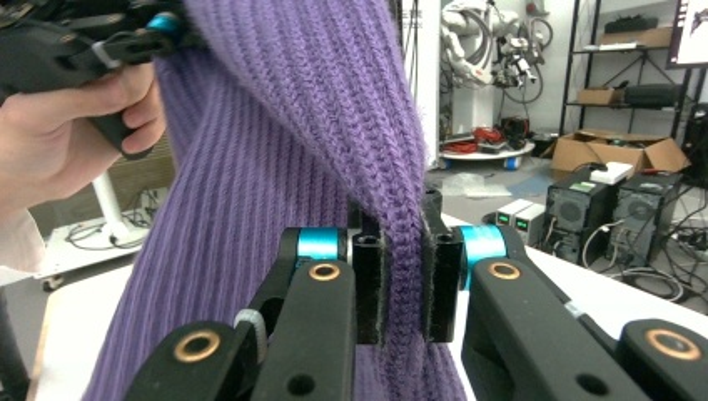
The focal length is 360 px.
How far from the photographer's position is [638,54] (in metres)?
2.604

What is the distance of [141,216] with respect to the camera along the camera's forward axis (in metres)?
2.106

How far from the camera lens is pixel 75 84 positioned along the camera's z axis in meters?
0.174

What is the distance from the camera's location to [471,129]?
2.985 m

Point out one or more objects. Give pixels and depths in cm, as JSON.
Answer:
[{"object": "hat", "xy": [276, 167], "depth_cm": 16.4}]

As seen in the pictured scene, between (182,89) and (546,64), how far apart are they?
350.8 cm

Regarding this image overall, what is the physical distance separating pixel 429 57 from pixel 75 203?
2396mm

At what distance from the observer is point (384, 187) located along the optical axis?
9.6 cm

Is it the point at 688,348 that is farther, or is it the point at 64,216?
the point at 64,216

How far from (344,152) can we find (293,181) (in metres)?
0.064

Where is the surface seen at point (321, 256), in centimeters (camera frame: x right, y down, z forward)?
(-0.8, 1.4, 8.6)

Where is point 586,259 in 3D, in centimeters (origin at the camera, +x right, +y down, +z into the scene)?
(97.1, 25.2, 150.7)

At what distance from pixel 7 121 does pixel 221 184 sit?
12.4 centimetres

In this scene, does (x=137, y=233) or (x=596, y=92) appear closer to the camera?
(x=137, y=233)

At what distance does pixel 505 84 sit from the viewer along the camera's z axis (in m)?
2.772

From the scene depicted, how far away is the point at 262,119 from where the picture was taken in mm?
167

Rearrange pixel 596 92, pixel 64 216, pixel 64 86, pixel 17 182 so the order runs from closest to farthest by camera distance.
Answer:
pixel 64 86 < pixel 17 182 < pixel 64 216 < pixel 596 92

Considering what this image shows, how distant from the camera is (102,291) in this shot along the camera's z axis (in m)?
0.570
